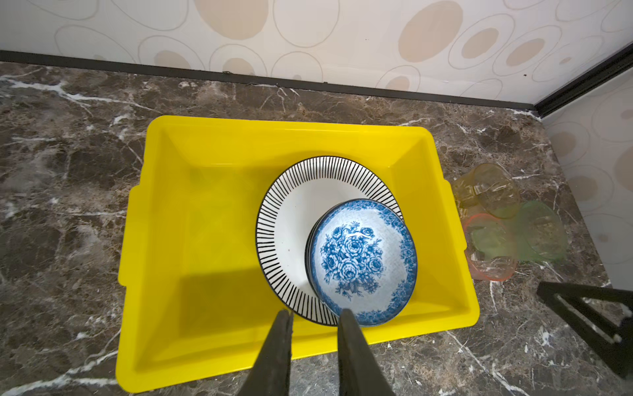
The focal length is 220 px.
Less than 55 cm between the lens and the striped plate at (294, 205)?
yes
Less than 54 cm between the lens and the spot at (88, 280)?
yes
Less than 63 cm between the lens and the spot at (59, 274)?
yes
